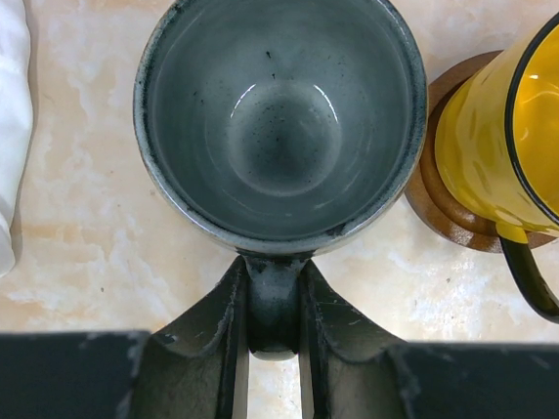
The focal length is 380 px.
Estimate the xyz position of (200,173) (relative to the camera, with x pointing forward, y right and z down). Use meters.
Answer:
(0.128, -0.026, -0.012)

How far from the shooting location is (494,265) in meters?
0.222

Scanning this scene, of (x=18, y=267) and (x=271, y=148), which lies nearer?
(x=271, y=148)

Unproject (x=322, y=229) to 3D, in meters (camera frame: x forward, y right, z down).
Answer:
(0.113, 0.013, 0.006)

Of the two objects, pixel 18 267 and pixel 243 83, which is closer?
pixel 243 83

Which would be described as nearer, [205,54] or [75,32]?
[205,54]

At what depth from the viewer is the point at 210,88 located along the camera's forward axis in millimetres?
130

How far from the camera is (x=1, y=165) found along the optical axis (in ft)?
0.715

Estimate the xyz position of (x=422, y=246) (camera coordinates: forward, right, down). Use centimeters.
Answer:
(22.3, 8.3, 2.2)

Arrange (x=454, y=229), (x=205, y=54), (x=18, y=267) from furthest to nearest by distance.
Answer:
(x=18, y=267), (x=454, y=229), (x=205, y=54)

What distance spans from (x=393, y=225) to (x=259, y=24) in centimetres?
14.1

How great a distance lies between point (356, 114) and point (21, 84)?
0.650 feet

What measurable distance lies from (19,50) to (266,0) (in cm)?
17.5

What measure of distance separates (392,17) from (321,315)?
8.5cm

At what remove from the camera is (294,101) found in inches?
5.47

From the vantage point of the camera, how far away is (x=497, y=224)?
0.196 metres

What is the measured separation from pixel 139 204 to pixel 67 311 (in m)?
0.083

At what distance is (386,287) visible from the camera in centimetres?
22.5

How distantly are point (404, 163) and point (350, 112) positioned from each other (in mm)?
36

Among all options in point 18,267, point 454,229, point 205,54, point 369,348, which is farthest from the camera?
point 18,267

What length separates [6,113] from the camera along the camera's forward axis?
21.8 centimetres

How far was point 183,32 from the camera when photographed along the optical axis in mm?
114

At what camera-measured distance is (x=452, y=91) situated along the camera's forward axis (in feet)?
0.675
